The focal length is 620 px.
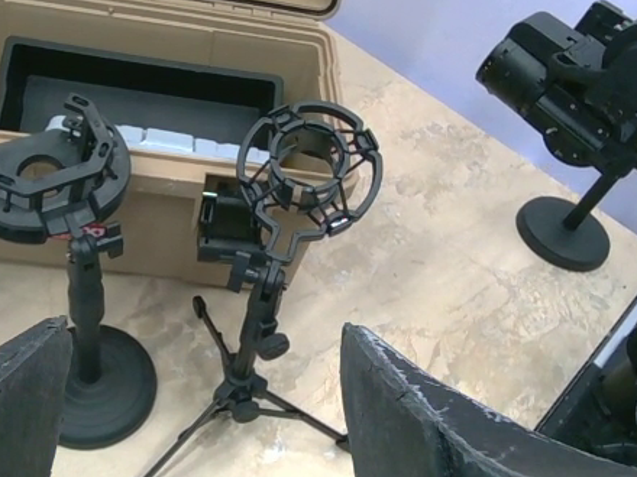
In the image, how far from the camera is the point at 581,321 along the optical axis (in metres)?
0.704

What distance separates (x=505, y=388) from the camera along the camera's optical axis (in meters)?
0.619

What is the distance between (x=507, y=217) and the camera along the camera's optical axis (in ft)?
2.584

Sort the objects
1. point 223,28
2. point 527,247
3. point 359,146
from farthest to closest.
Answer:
1. point 527,247
2. point 223,28
3. point 359,146

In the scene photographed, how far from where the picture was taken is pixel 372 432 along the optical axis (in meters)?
0.115

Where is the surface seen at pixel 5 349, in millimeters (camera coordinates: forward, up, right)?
(112, -21, -60)

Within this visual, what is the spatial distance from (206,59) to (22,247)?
0.262 meters

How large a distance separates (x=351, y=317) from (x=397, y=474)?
52.8 centimetres

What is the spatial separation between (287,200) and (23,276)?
0.299 metres

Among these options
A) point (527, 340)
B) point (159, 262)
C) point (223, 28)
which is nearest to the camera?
point (159, 262)

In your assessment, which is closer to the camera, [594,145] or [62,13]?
[594,145]

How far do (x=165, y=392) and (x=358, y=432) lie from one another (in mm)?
426

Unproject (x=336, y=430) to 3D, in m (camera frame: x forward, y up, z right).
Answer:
(0.542, -0.165, 0.013)

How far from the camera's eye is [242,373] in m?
0.460

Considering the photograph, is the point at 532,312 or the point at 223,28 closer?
the point at 223,28

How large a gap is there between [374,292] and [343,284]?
3.2 centimetres

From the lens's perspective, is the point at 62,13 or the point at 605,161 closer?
the point at 605,161

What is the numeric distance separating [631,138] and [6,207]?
1.446 ft

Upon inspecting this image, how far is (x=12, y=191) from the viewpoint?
34.3 cm

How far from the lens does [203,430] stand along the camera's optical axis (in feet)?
1.663

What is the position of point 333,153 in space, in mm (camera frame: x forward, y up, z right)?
(430, 58, 9)

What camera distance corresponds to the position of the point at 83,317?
1.350ft

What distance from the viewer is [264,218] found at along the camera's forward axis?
0.391 metres
